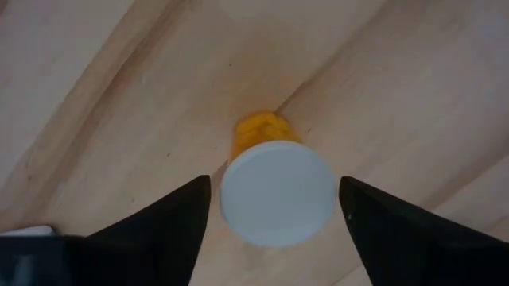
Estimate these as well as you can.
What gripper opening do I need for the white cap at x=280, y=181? 4.3 centimeters
